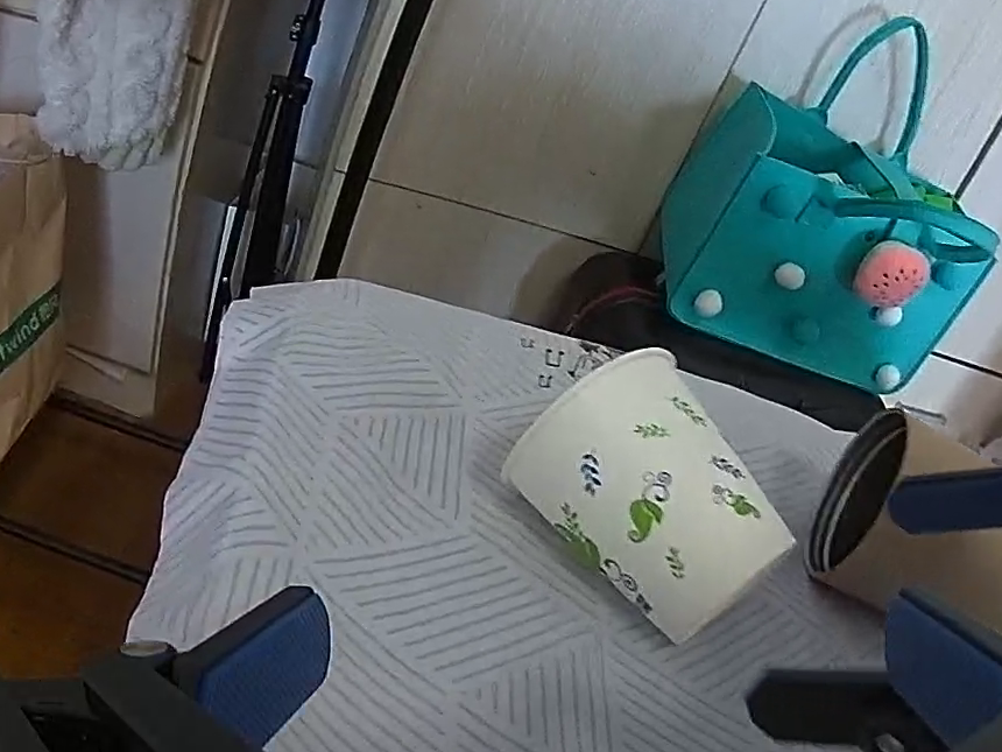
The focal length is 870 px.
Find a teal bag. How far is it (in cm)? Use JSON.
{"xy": [771, 222], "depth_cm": 74.6}
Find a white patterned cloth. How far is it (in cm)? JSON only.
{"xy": [493, 690], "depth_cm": 23.6}
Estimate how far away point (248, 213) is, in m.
1.108
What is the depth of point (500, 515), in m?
0.293
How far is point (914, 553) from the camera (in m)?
0.300
